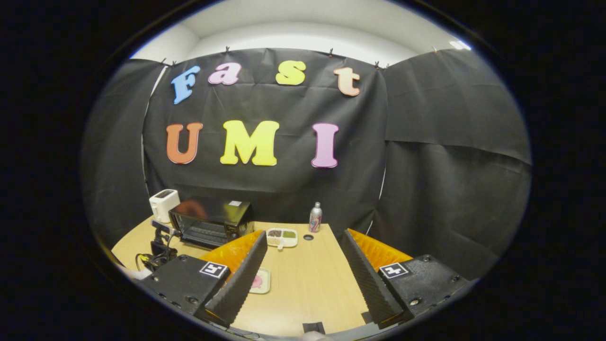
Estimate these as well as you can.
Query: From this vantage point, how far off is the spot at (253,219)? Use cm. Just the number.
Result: 70.8
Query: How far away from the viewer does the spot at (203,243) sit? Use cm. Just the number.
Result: 50.4
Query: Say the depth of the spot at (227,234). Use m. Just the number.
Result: 0.474
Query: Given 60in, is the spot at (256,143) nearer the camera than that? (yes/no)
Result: Yes.
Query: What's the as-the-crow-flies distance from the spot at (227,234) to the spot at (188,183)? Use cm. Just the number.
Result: 55.2
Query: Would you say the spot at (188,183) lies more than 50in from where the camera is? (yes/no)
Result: No.
